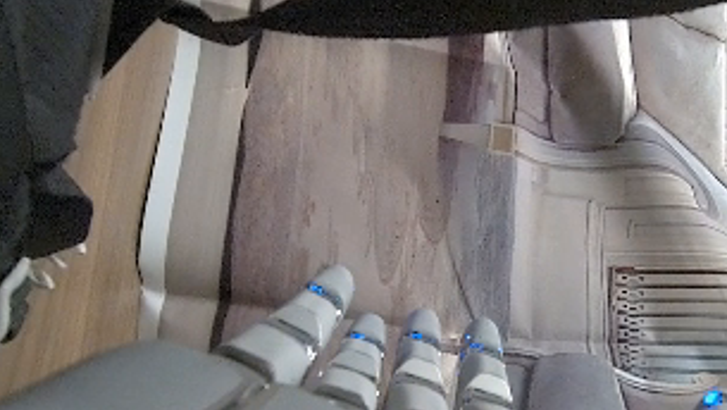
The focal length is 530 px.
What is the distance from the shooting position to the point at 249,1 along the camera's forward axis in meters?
0.52

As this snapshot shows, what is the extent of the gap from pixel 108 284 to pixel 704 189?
54.0 cm

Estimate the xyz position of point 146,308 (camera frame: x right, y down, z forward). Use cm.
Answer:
(-15.7, 7.6, 45.1)

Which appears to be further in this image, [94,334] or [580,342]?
[580,342]

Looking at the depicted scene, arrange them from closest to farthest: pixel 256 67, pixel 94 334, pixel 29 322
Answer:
1. pixel 29 322
2. pixel 94 334
3. pixel 256 67

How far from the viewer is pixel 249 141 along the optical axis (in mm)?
494

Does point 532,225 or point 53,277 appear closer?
point 53,277

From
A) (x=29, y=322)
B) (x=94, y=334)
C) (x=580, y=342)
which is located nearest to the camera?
(x=29, y=322)

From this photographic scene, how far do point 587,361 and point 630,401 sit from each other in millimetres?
55

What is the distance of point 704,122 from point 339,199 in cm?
43.5

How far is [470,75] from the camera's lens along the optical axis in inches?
20.37

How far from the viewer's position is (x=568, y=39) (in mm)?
549

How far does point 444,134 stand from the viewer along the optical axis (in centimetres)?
51.1

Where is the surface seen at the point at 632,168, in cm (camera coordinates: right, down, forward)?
(27.4, -3.9, 50.4)

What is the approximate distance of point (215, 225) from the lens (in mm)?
468

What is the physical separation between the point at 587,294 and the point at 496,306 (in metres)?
0.10

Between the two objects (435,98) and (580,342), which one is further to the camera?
(435,98)

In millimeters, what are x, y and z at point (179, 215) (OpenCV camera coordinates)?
(-134, 12, 466)

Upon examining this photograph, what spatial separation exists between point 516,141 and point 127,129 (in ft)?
1.03

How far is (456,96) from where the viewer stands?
1.691ft

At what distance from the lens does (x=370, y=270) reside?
47.5 centimetres

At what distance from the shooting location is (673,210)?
0.48 metres

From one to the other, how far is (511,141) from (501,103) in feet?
0.12
